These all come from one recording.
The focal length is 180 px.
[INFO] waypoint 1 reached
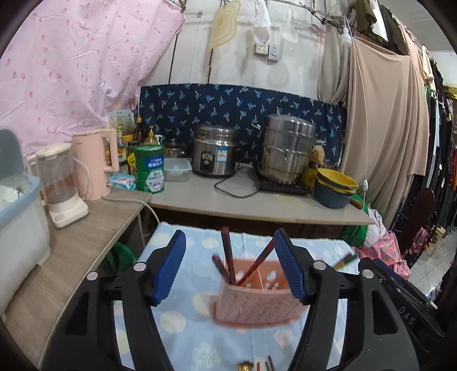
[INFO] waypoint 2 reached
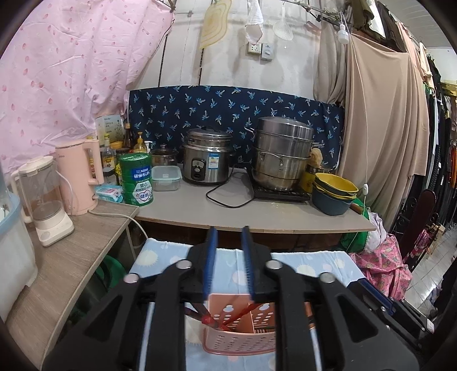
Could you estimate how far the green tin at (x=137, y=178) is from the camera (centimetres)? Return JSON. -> {"estimate_cm": 56.5}
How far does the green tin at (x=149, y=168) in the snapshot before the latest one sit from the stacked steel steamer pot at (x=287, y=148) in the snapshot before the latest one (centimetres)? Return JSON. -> {"estimate_cm": 59.0}
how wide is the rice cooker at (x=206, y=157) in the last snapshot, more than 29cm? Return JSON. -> {"estimate": false}
